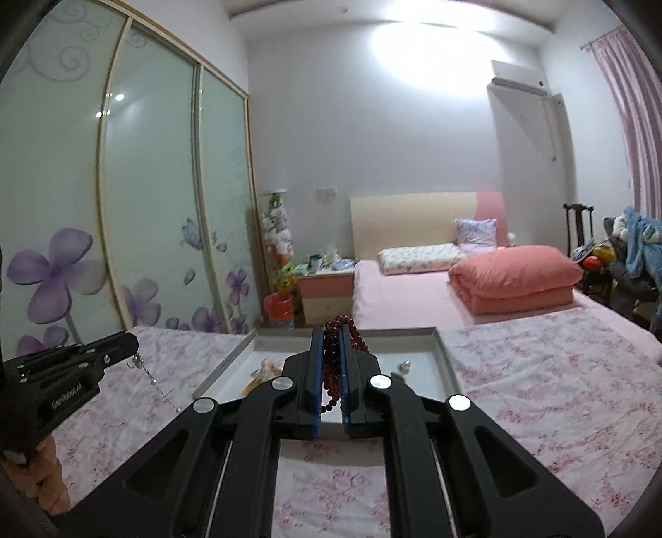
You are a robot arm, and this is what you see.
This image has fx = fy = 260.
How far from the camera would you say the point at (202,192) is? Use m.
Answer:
1.473 m
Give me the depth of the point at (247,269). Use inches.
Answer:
83.4 in
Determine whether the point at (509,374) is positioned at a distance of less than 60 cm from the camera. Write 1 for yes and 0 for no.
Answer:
1
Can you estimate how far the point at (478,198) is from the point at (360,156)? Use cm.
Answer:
115.5 cm
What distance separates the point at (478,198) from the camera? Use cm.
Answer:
200.6 cm
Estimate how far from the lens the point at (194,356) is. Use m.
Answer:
0.429 m
